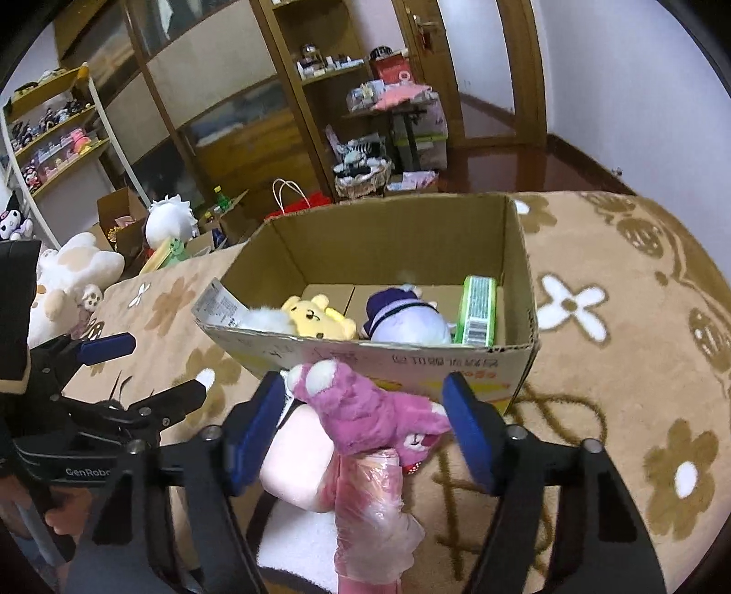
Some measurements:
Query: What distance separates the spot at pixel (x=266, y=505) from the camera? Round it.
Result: 0.19 metres
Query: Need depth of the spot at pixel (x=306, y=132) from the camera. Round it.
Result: 1.10 metres
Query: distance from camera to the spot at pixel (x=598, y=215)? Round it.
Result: 0.29 metres
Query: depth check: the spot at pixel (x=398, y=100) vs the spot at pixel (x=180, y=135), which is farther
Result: The spot at pixel (x=180, y=135)
